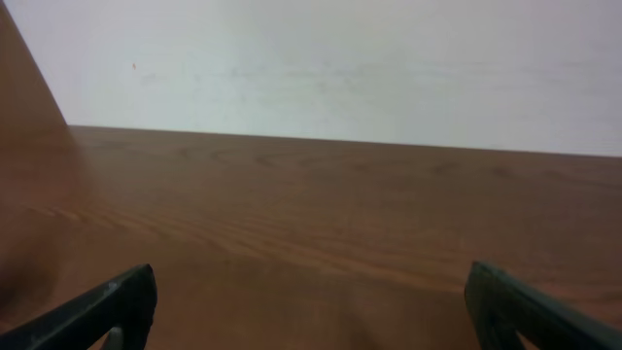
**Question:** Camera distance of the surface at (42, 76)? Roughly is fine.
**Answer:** ~35 inches.

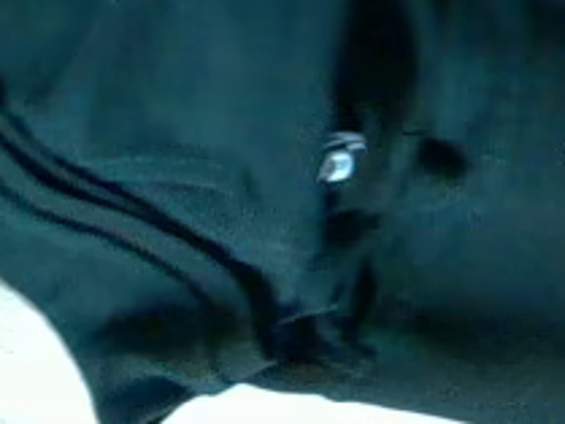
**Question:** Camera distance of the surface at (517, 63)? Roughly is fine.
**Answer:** ~9 inches.

